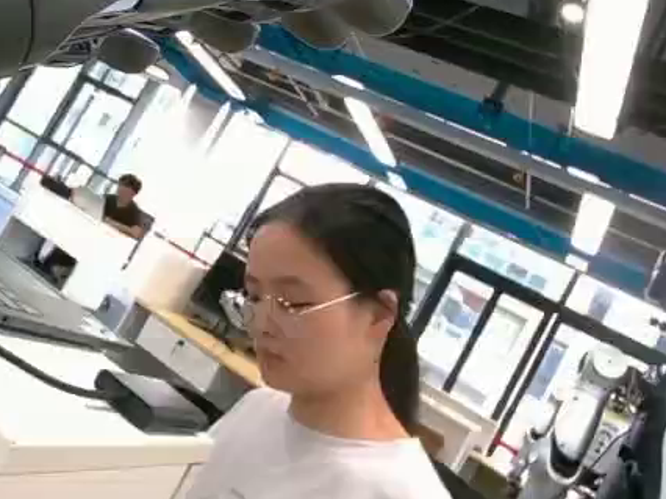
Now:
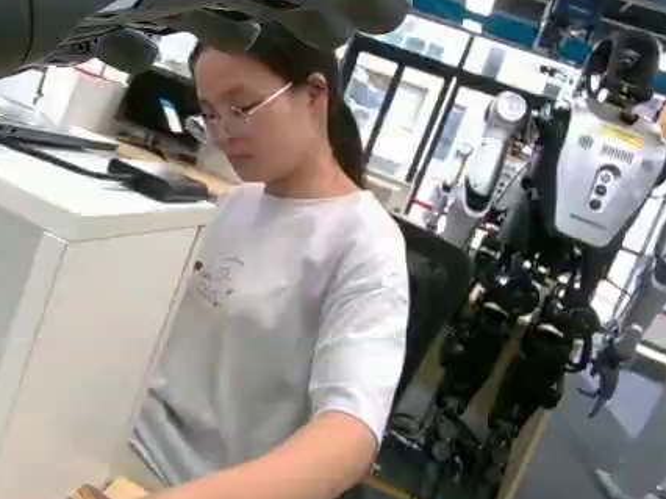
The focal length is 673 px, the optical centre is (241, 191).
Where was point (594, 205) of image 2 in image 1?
out of view
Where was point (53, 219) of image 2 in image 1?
out of view
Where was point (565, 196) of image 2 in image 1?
out of view
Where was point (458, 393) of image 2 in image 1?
out of view
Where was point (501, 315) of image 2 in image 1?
out of view
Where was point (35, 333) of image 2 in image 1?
out of view
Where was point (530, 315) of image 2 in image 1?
out of view
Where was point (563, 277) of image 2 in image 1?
out of view
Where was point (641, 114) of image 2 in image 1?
out of view
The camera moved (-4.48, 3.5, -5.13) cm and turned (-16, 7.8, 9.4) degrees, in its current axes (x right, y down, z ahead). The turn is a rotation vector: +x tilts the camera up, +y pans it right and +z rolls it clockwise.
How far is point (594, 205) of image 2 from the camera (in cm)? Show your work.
Match in image 1: out of view, so can't triangulate
Depth by eye ~ 161.6 cm
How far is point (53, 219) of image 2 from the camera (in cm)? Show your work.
Match in image 1: out of view, so can't triangulate
Depth by eye ~ 36.5 cm
